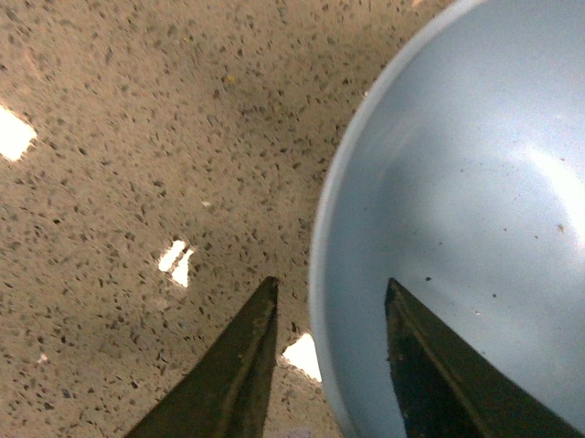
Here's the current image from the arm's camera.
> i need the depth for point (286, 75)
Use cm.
12.1 cm.
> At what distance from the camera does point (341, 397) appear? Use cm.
7.0 cm.
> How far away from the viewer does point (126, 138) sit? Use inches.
4.6 in.
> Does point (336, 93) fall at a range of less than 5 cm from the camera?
No.
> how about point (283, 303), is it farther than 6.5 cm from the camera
Yes.
